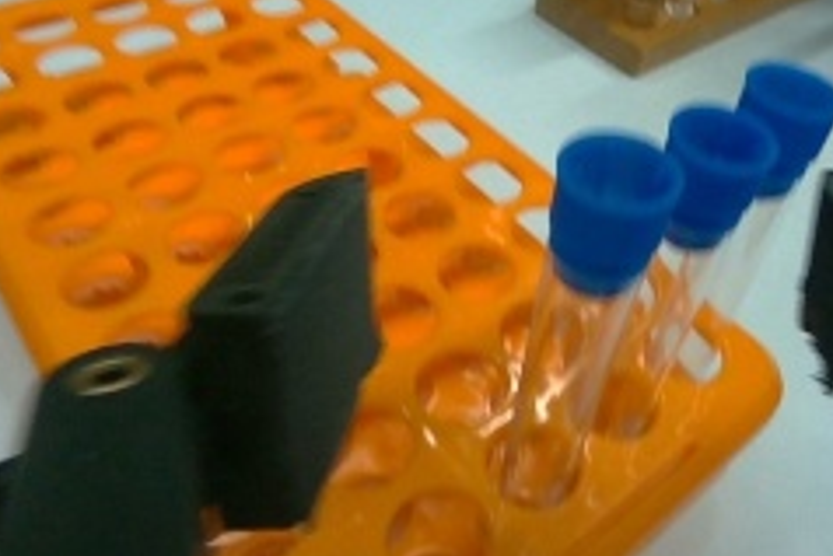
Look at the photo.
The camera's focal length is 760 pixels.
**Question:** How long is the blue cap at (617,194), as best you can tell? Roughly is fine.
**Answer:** 22 millimetres.

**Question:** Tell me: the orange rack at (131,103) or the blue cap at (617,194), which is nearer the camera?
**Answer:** The blue cap.

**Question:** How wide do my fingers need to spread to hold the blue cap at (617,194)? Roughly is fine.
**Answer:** 14 millimetres.

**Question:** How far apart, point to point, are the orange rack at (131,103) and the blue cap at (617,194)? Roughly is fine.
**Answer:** 166 millimetres.

